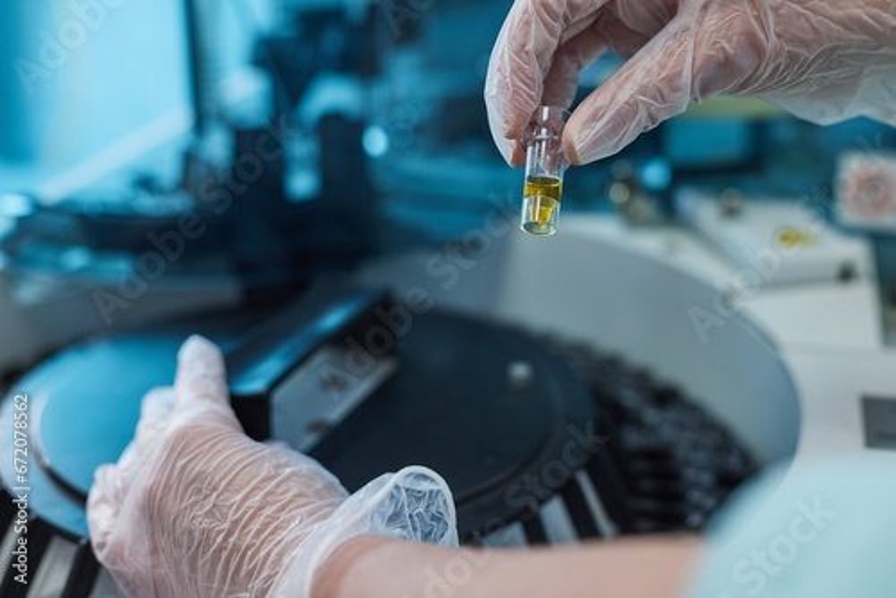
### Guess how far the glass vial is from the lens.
0.255 m

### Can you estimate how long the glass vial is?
0.031 m

